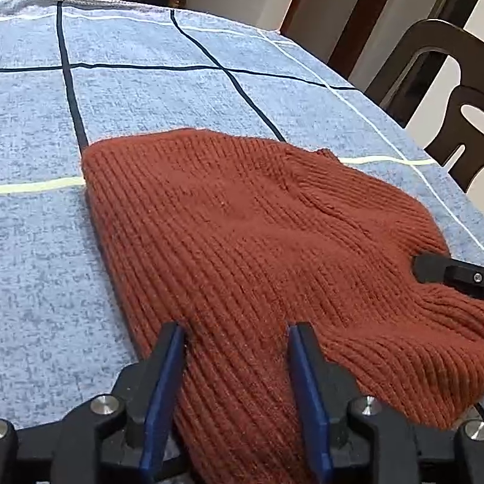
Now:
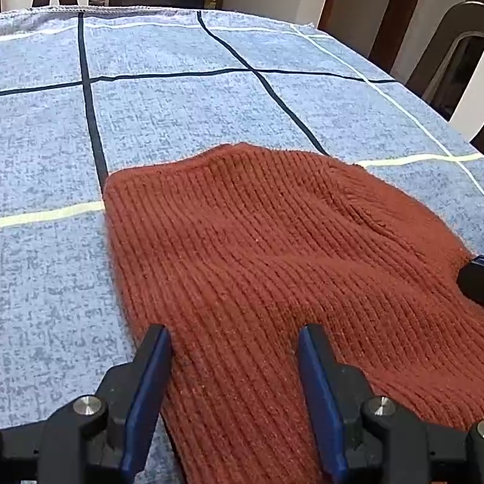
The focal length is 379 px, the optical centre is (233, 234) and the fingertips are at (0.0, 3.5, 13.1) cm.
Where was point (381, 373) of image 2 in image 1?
[343, 331]
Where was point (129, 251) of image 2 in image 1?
[111, 217]
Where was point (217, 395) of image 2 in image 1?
[200, 351]
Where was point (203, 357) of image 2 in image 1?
[184, 315]
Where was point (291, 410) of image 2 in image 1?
[269, 364]
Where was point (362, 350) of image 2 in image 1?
[324, 311]
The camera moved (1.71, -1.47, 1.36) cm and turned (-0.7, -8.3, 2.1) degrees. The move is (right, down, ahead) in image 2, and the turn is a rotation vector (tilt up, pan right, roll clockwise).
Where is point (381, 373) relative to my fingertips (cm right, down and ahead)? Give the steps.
Same point in image 1: (343, 331)
Lens distortion: too large to triangulate
Depth by eye ~ 12.6 cm
Right of the camera ~ 5.5 cm
Down from the camera ~ 5.1 cm
Offset = (right, down, depth) - fingertips = (5.5, 5.1, 12.6) - (0.0, 3.5, 13.1) = (5.5, 1.6, -0.5) cm
Between the fingers? no
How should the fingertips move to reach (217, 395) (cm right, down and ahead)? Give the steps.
Same point in image 1: (200, 351)
Lens distortion: too large to triangulate
Depth by eye ~ 11.4 cm
Right of the camera ~ -0.5 cm
Down from the camera ~ 5.2 cm
Offset = (right, down, depth) - fingertips = (-0.5, 5.2, 11.4) - (0.0, 3.5, 13.1) = (-0.5, 1.7, -1.7) cm
Between the fingers? maybe
